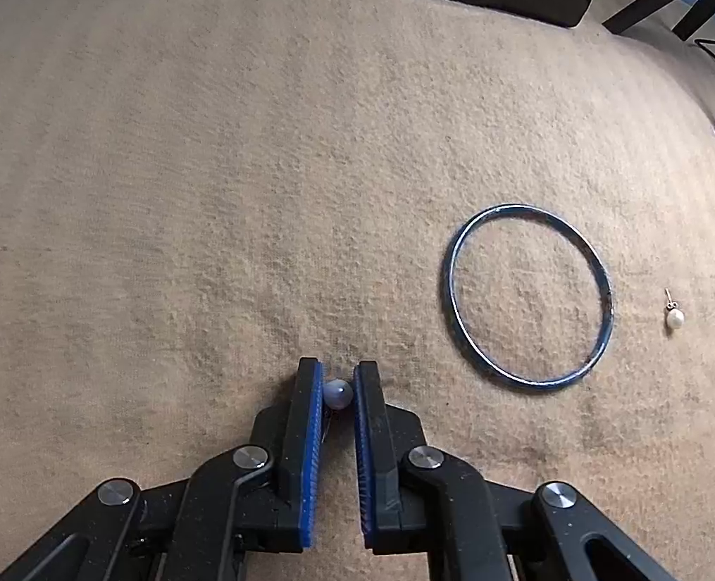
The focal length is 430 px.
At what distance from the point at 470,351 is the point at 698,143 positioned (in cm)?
23.1

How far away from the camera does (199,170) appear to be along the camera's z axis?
14.2 cm

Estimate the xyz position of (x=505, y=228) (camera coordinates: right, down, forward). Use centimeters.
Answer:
(5.5, -2.2, 15.5)

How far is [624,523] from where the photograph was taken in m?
0.123

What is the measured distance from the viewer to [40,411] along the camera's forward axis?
10.6cm

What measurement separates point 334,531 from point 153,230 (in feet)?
0.361

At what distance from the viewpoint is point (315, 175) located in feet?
0.487

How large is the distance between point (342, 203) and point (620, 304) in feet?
0.387

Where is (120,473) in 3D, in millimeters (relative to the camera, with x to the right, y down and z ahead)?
(-68, 55, 106)

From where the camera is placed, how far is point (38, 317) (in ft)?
0.375

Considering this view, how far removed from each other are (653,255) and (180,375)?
0.645 feet

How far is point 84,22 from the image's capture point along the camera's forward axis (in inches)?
6.18

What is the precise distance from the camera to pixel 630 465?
13.1cm

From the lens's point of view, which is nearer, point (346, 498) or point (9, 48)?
point (346, 498)

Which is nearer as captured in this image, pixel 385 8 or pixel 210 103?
pixel 210 103

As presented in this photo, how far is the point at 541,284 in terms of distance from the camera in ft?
0.489

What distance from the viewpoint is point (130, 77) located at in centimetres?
15.0

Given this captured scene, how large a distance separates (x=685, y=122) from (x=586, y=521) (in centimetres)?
28.0

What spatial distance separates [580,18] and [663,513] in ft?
0.912

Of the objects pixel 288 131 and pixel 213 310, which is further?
pixel 288 131

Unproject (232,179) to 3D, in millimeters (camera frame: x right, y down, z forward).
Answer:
(-43, -38, 143)
